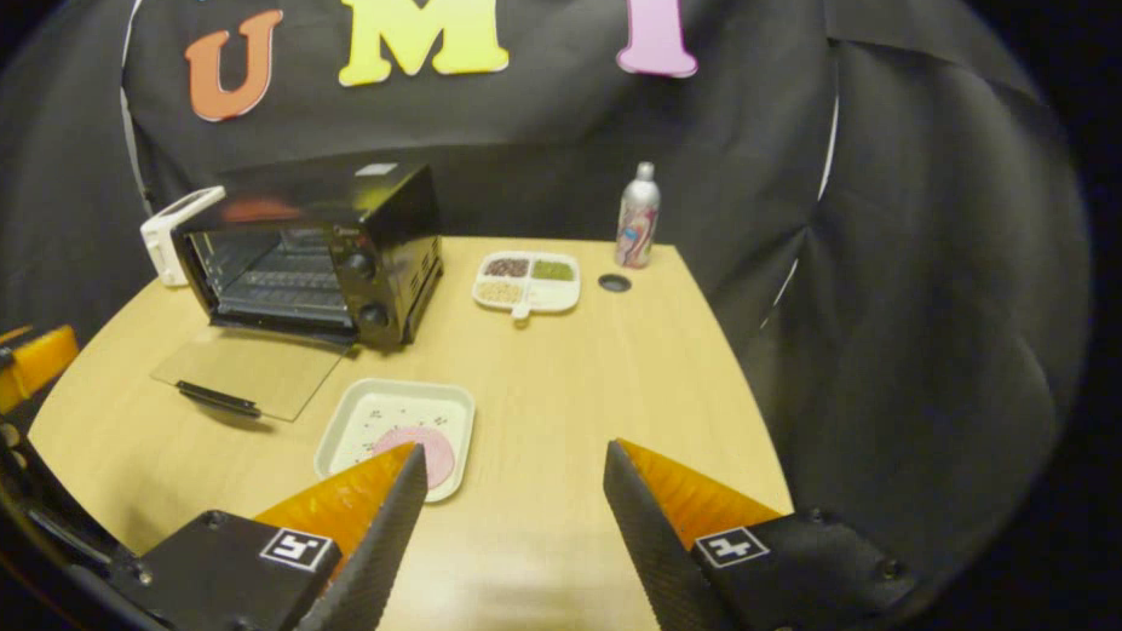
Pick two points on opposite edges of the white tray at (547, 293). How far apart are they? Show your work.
Real size: about 16.1 cm
Opposite edges: (473, 285), (580, 285)
Size in pixels = 580 - 473 = 107 px
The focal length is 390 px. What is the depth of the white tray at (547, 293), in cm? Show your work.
Depth = focal length * real size / size in pixels = 390 * 16.1 / 107 = 58.7 cm
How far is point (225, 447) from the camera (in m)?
0.324
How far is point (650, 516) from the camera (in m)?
0.088
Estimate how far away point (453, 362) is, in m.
0.459
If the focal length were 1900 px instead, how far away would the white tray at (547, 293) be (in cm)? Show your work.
Depth = focal length * real size / size in pixels = 1900 * 16.1 / 107 = 285.9 cm
